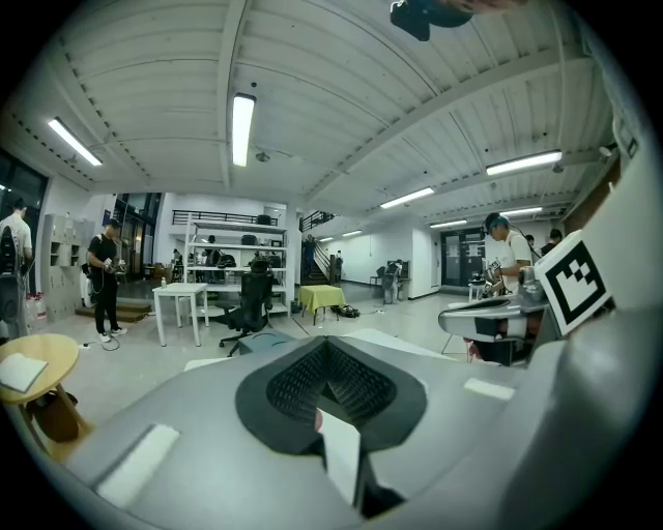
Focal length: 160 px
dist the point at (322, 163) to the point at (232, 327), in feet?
9.3 feet
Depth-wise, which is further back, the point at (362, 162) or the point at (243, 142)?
the point at (362, 162)
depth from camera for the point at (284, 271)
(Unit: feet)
11.6 feet
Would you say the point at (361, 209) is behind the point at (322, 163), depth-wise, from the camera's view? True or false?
true
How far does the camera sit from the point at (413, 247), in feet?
15.4 feet
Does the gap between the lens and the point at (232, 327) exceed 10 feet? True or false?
false
